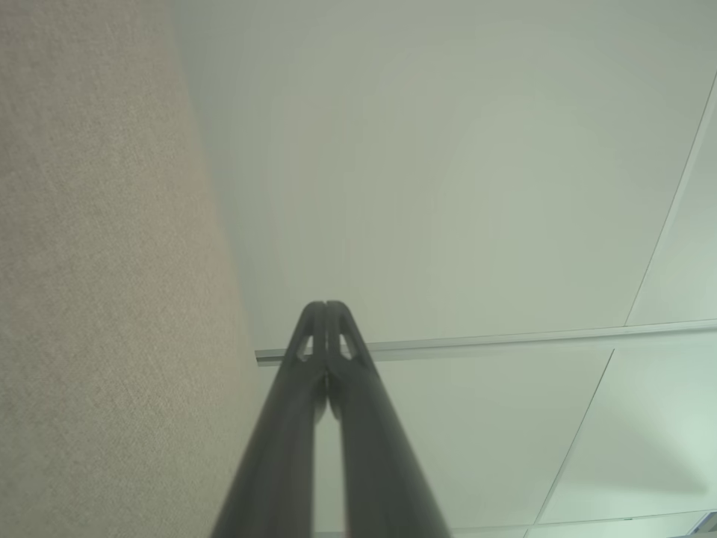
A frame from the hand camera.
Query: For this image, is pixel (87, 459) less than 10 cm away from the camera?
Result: No
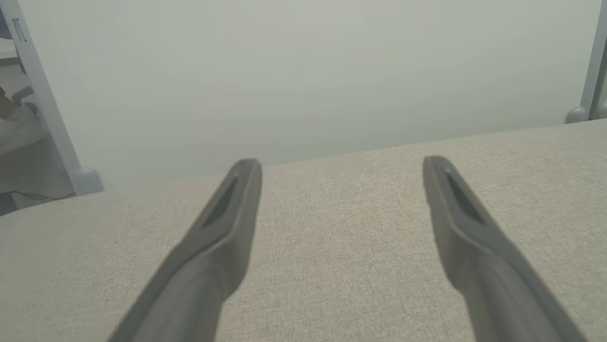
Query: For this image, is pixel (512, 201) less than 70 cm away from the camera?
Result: Yes
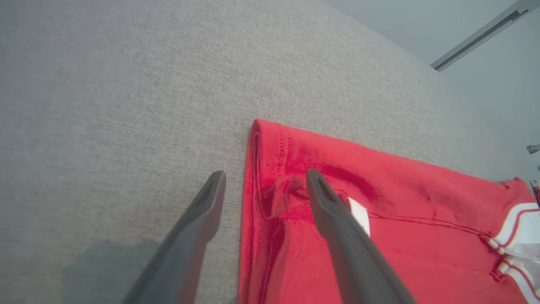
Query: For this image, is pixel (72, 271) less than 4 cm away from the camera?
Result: No
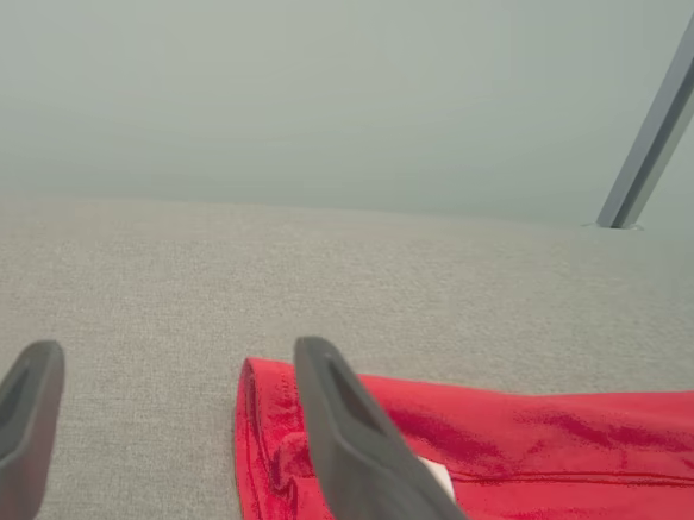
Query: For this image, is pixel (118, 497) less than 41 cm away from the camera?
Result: Yes
